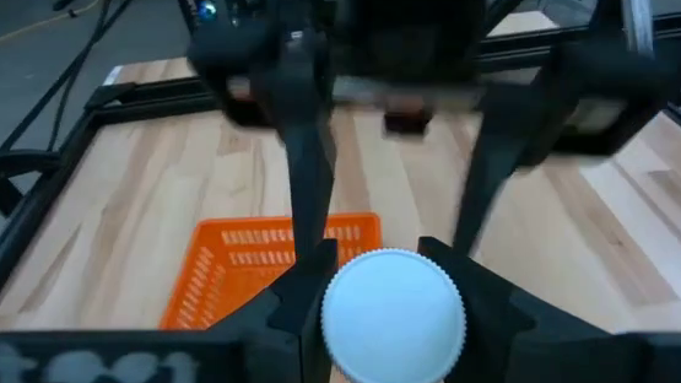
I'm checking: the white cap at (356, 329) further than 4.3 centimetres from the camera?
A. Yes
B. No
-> A.
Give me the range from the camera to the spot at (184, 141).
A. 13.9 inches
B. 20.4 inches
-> B.
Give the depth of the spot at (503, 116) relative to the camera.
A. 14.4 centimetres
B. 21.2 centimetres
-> A.
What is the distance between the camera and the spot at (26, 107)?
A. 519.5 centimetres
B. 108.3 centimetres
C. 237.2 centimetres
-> C.
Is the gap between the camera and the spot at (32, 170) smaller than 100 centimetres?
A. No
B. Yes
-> B.
